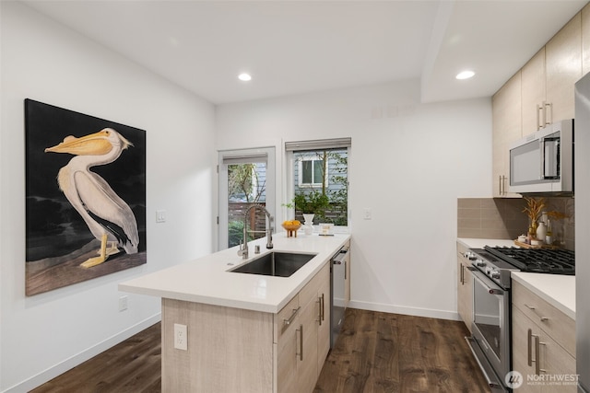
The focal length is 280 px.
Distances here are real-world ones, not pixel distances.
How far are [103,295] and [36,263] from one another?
62 cm

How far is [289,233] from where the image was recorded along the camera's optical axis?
3.06 metres

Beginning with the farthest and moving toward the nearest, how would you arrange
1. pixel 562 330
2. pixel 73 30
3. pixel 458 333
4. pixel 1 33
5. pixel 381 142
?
pixel 381 142 > pixel 458 333 > pixel 73 30 > pixel 1 33 > pixel 562 330

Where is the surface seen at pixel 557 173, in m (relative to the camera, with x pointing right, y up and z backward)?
(1.43, 0.13, -1.52)

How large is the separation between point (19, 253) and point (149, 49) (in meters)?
1.86

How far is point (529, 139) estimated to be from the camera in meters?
1.83

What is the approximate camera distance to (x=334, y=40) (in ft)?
7.59

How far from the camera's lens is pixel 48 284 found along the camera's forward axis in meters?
1.97

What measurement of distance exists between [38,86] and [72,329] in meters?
1.79

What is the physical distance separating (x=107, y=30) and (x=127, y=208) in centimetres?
146

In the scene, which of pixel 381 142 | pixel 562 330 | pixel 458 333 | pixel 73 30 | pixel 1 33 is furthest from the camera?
pixel 381 142

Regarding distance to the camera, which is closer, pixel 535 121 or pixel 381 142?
pixel 535 121

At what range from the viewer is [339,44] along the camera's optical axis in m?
2.38

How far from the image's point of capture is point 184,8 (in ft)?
6.33

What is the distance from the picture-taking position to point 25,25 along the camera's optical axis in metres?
1.88

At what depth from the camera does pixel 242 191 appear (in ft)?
12.6

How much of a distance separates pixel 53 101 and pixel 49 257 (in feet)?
3.68

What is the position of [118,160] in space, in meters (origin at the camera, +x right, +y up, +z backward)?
(-1.57, 0.32, -2.48)

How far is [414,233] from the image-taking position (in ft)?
10.0

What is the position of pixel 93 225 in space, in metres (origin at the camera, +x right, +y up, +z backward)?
(-1.64, -0.24, -2.27)

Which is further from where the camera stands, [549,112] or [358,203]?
[358,203]

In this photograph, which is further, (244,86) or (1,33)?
(244,86)

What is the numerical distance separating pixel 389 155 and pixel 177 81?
252cm
